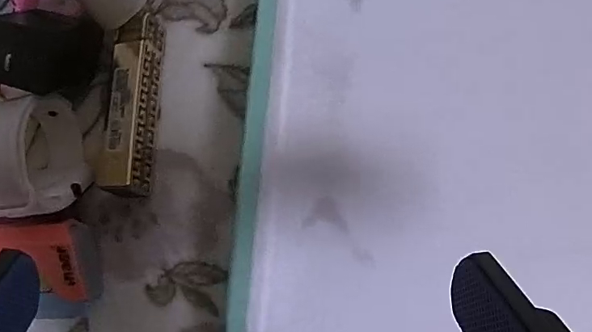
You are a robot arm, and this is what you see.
Can I get the width of the clutter @ x=126, y=160 (mm)? A rough figure will do. Say it as you would aloud. Answer: twenty-three millimetres
What's the camera depth reading for the tray @ x=553, y=69 (mm)? A rough figure will do. Say it as you would aloud. Answer: one hundred eighty-five millimetres
